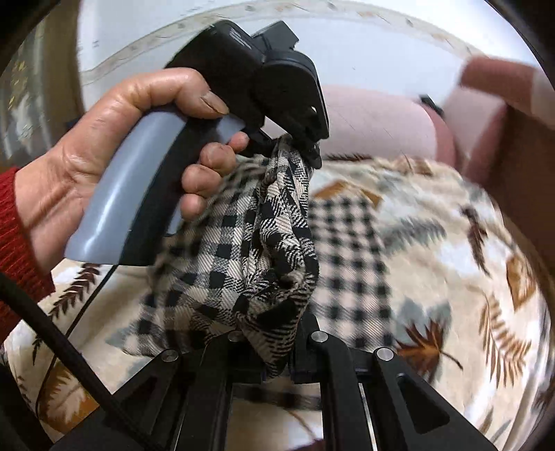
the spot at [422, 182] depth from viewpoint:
41.5 centimeters
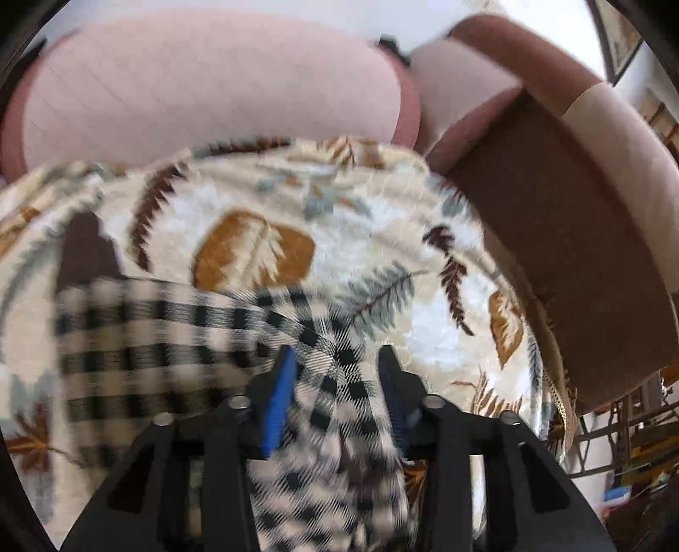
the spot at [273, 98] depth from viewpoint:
29.0 centimeters
